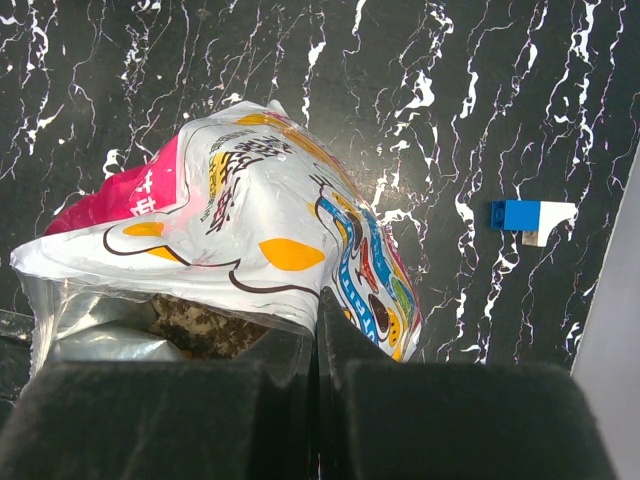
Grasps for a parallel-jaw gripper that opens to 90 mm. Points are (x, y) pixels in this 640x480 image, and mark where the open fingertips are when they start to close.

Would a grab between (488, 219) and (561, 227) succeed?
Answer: Yes

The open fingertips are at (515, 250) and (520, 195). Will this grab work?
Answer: Yes

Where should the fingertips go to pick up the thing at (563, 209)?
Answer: [[525, 253], [529, 193]]

